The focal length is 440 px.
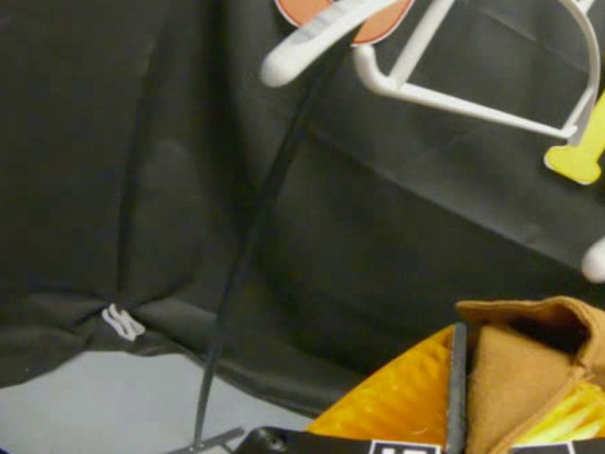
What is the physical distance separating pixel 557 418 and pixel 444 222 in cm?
74.3

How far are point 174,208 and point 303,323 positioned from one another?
0.435 m

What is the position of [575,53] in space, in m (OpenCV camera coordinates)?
(0.429, -0.316, 0.537)

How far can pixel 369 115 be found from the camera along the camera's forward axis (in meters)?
0.749

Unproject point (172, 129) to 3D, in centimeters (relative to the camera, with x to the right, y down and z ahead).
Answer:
(-30.2, -22.0, 91.6)

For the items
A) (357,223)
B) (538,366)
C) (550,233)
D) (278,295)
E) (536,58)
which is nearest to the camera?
(538,366)

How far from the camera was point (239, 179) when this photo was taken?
935 mm

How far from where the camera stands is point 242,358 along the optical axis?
1252 millimetres

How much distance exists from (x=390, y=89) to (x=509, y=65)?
23.08 inches

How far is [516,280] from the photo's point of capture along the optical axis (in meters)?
0.781

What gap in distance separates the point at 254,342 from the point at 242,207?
46.5 cm

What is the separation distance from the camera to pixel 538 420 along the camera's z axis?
0.247ft

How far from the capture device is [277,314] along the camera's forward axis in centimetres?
110.1

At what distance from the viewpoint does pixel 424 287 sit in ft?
2.869

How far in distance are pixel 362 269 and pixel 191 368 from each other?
806mm

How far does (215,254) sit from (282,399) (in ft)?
1.860

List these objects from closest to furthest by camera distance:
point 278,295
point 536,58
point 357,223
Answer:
1. point 536,58
2. point 357,223
3. point 278,295

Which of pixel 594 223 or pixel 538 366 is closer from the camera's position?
pixel 538 366

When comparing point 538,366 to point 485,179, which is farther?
point 485,179

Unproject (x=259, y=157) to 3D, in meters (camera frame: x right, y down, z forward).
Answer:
(-0.089, -0.153, 0.871)

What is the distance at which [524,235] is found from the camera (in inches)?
28.76

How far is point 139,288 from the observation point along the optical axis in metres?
1.162

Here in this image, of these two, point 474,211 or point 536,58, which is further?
point 474,211
